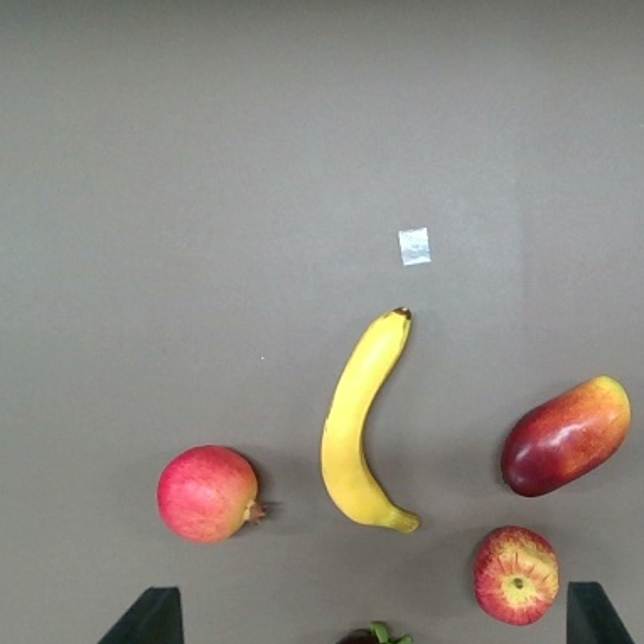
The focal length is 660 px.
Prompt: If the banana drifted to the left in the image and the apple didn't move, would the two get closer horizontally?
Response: No.

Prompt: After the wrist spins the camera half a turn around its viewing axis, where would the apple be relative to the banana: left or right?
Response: Left.

